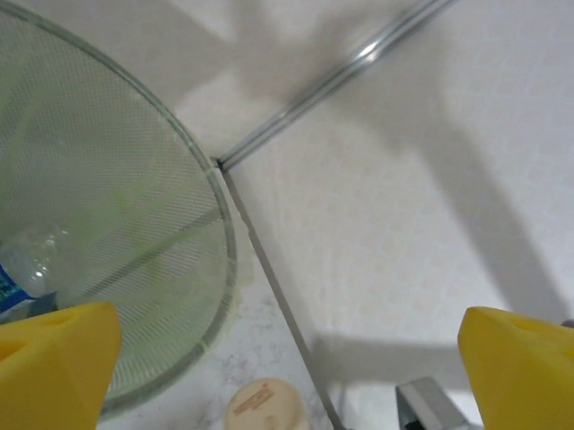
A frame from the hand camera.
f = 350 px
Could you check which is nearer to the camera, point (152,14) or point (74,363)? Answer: point (74,363)
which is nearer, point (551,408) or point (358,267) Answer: point (551,408)
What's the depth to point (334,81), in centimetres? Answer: 77.1
